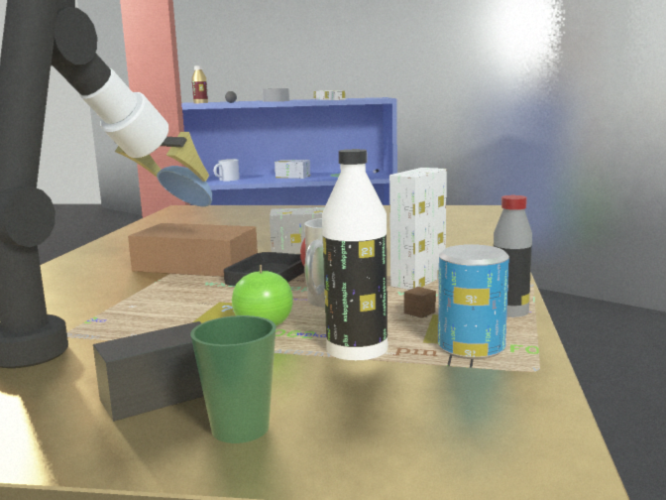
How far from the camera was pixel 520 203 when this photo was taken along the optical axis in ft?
2.634

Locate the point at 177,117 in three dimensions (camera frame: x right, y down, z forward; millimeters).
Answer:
(-495, -422, 2141)

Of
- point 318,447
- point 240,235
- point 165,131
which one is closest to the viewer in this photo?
point 318,447

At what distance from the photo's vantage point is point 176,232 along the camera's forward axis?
3.580ft

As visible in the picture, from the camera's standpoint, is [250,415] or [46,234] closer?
[250,415]

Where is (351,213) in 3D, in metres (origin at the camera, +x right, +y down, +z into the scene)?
(0.019, -0.037, 0.681)

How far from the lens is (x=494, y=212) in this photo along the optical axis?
4.842ft

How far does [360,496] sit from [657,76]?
2.620 metres

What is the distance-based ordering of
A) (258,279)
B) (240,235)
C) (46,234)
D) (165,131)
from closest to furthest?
(46,234)
(258,279)
(165,131)
(240,235)

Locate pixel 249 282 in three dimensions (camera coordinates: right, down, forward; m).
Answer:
(-0.099, 0.038, 0.794)

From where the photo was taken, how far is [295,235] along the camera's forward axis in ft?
3.816

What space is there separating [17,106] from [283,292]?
34.9cm

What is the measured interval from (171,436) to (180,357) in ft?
0.254

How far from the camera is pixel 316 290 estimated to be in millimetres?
861

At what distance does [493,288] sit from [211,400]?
0.310m

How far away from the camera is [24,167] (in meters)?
0.713

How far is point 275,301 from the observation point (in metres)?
0.786

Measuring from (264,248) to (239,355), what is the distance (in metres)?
0.694

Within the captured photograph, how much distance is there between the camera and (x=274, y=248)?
1.167 m

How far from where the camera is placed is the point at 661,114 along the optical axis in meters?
2.626

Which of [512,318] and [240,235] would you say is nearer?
[512,318]

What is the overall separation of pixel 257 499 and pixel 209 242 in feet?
1.978

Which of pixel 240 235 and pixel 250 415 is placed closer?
pixel 250 415
